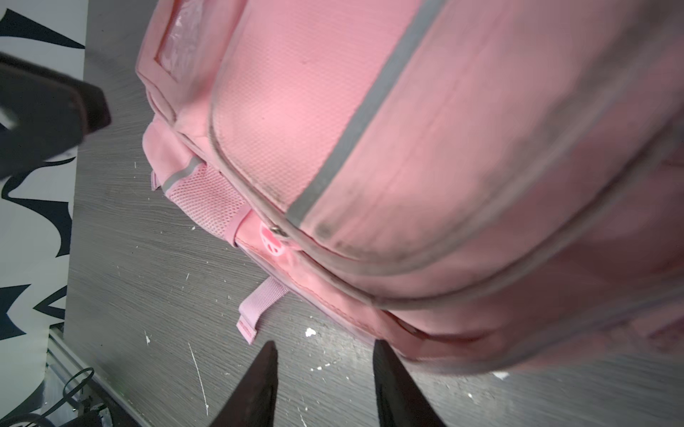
What's the move from fingertips to the bag at (433, 156), per gripper axis? In centimetres, please.
Answer: 3.8 to the right / 6.7 up / 2.1 forward
How far in front of the tool tip does the pink strap at (271, 289) sit along the approach axis, ignoring sideways offset? In centimetres, please. Number only.
Answer: 11.3
From where the fingers are now, what move reaches the grey reflective strip at (357, 131)? Give all three directions. In centimetres, please.
Answer: 1.3 to the right / 7.3 up / 3.6 forward
Measure the sideways offset of the pink strap at (271, 289) from the jaws. In centimetres, please.
Answer: 5.1 to the left
